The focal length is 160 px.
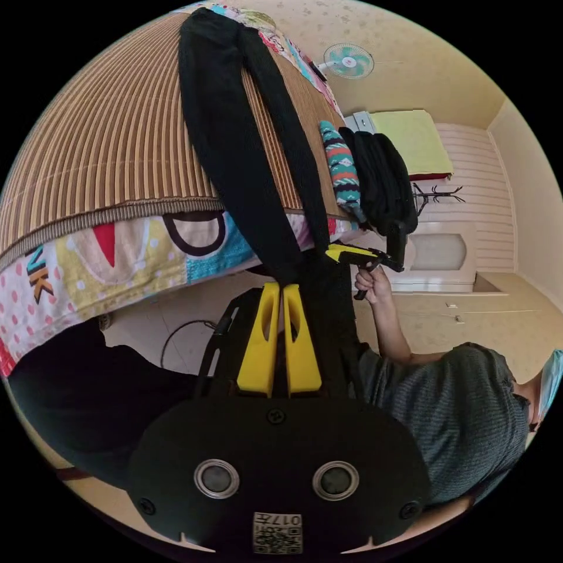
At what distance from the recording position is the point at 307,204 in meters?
0.38

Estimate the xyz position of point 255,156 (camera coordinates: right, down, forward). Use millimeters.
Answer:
(-48, -219, 221)

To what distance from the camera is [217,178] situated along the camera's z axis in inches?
7.20

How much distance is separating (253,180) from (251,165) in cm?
2.7

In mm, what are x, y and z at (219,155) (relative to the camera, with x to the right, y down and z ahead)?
(-90, -185, 175)

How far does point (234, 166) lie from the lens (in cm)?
19.7

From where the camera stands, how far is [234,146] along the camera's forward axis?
7.46 inches

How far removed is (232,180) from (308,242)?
1.109 ft

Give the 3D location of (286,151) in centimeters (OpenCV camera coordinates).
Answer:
(0.5, -33.0, 31.8)

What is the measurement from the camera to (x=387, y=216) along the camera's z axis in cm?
60.1

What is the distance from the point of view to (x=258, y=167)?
0.23 m

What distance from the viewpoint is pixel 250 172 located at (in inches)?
8.59

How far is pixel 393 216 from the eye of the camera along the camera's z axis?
0.59 m

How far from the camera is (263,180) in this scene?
23.8 centimetres
